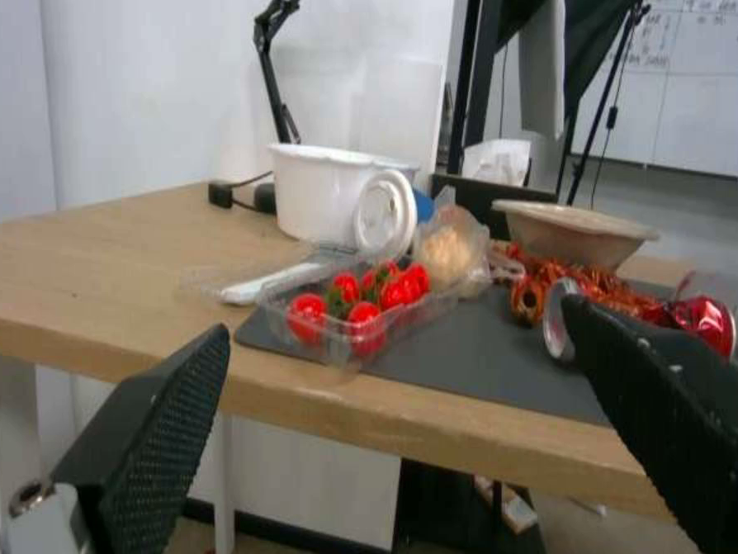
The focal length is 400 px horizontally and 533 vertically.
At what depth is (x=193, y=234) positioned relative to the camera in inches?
19.86

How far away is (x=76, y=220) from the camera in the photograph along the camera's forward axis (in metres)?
0.483

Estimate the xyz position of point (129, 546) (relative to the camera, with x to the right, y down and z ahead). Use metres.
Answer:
(-0.045, 0.038, 0.074)

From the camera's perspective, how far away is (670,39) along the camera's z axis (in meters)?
2.229

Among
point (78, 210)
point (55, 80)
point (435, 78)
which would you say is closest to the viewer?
point (78, 210)

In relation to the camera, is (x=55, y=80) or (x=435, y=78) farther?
(x=55, y=80)

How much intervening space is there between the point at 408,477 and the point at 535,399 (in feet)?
3.391

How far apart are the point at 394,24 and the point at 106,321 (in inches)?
26.81

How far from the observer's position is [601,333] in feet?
0.327

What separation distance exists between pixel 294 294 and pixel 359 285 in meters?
0.055

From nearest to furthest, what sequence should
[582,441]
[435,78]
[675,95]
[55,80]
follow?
[582,441], [435,78], [55,80], [675,95]

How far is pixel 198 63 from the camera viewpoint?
849 millimetres

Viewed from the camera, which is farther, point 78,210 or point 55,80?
point 55,80

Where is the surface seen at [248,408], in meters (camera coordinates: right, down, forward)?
(-0.074, 0.061, 0.247)

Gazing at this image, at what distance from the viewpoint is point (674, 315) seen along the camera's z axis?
1.016 ft

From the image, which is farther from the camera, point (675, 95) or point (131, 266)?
point (675, 95)

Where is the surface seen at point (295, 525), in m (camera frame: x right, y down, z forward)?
(-0.194, 0.493, 1.046)

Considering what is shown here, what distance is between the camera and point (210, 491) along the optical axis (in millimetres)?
1053

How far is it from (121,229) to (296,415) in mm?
362

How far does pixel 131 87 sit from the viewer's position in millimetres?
877

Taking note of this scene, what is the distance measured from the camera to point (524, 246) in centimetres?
55.1

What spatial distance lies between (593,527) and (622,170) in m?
2.061

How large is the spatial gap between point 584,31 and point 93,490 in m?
1.489
